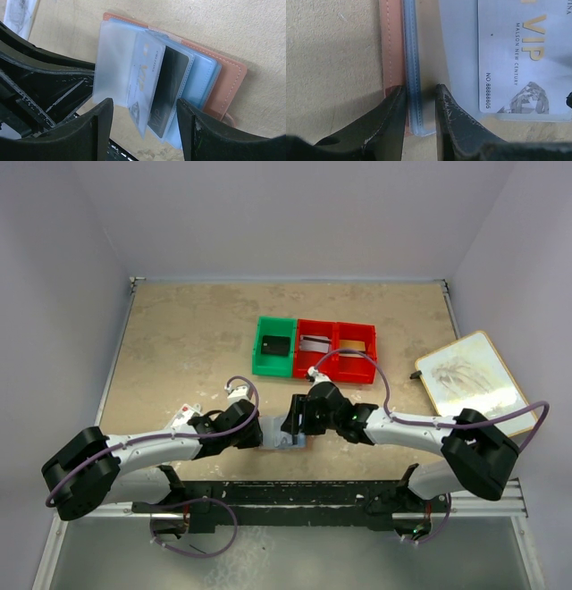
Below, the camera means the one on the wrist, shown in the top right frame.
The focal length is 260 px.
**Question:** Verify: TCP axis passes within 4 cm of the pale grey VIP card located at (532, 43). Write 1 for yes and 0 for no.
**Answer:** 0

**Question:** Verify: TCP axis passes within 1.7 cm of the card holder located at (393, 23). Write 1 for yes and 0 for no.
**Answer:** 0

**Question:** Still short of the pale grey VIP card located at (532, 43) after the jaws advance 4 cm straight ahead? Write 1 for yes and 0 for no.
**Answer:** 0

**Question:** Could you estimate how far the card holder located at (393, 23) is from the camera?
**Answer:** 13.7 cm

